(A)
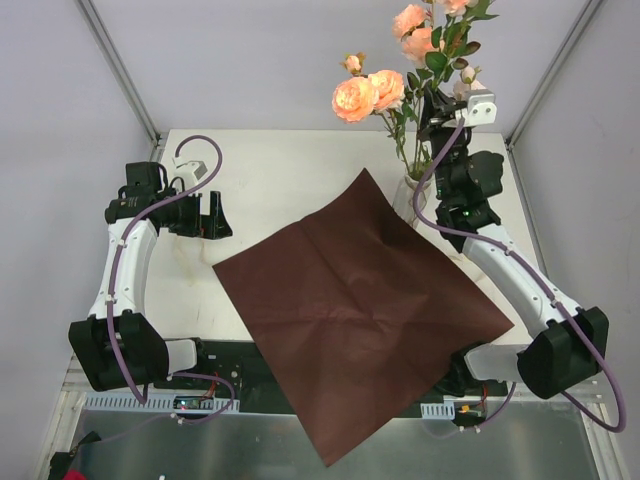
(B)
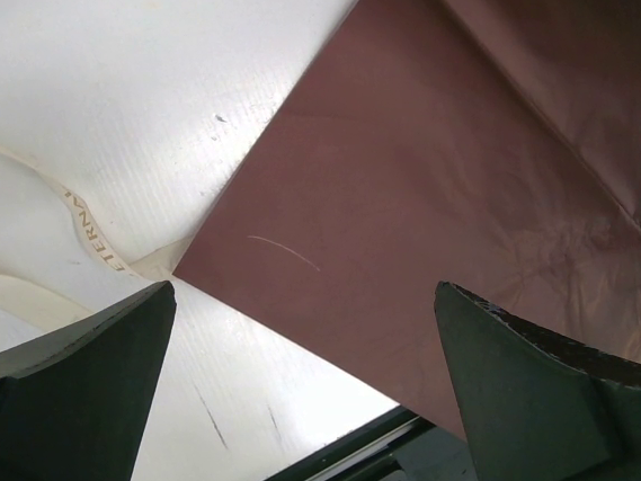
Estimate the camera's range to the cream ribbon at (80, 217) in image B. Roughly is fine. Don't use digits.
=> two hundred sixty-four millimetres
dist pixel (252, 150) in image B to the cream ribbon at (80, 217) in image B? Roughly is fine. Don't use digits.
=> one hundred sixteen millimetres
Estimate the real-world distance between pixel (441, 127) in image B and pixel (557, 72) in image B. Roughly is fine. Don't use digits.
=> one hundred twenty-two millimetres
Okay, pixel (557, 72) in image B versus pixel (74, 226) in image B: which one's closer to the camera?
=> pixel (74, 226) in image B
